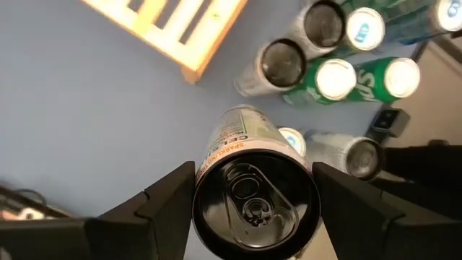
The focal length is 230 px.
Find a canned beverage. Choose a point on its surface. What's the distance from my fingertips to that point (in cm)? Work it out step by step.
Where the fingertips would meet: at (255, 173), depth ≈ 11.0 cm
Canned beverage: at (388, 75), depth ≈ 32.8 cm
Forward = object depth - fingertip depth = 32.8 - 11.0 = 21.8 cm
Right of the fingertips ≈ 21.0 cm
Down from the fingertips ≈ -10.0 cm
Distance = √(forward² + right² + down²) = √(21.8² + 21.0² + (-10.0)²) = 31.9 cm
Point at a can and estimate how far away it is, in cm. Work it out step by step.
Pixel: (257, 206)
Edges: (196, 182), (313, 182)
Size in the image = 313 - 196 = 117 px
Actual size ≈ 4.9 cm
Distance = focal length · actual size / size in the image = 230 · 4.9 / 117 = 9.6 cm
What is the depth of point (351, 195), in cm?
7.5
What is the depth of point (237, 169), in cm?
9.7
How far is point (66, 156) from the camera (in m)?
0.34
